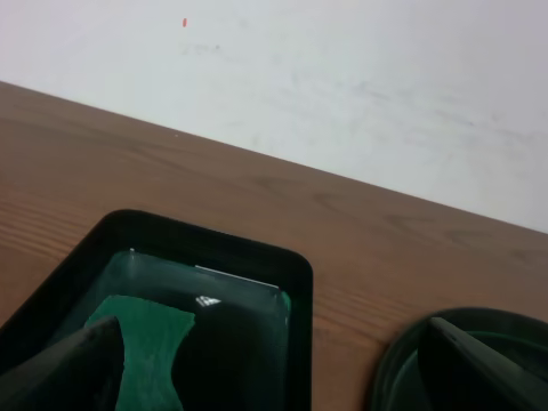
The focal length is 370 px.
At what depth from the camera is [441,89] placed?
539 mm

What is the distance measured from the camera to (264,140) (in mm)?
611

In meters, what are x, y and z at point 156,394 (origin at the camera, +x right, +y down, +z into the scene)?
(-0.076, 0.122, 0.237)

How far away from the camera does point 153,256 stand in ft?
1.174

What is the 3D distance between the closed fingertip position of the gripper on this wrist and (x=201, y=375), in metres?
0.194

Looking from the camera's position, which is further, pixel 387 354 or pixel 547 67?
pixel 547 67

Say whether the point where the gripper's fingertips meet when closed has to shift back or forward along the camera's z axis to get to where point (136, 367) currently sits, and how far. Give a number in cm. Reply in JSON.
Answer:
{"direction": "forward", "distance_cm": 15.1}

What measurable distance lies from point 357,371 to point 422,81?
0.422 meters

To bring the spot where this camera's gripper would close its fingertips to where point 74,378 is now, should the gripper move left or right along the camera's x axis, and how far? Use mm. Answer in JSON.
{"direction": "left", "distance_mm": 38}

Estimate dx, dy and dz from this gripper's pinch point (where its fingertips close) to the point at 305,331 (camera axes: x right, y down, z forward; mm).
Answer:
(27, 69, 207)

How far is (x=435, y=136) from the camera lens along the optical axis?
22.65 inches

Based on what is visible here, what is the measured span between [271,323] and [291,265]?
0.056 meters

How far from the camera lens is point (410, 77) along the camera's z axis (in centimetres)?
53.5

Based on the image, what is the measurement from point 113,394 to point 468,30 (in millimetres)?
580

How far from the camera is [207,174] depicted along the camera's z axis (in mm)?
518

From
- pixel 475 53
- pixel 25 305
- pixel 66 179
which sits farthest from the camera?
pixel 475 53

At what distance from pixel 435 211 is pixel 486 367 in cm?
57.1

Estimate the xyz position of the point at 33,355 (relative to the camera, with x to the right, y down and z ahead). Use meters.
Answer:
(-0.161, 0.100, 0.245)

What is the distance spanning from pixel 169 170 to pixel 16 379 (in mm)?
460

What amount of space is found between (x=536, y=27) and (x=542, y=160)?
7.92 inches

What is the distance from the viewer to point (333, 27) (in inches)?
20.19

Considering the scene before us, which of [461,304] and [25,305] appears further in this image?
[461,304]

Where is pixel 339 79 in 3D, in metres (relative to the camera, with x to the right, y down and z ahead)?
(0.097, -0.186, 0.547)

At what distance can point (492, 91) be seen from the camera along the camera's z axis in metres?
0.534

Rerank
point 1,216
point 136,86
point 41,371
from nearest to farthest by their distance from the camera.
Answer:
point 41,371, point 1,216, point 136,86

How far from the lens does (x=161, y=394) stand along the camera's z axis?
238 mm

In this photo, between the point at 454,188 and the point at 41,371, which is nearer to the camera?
the point at 41,371
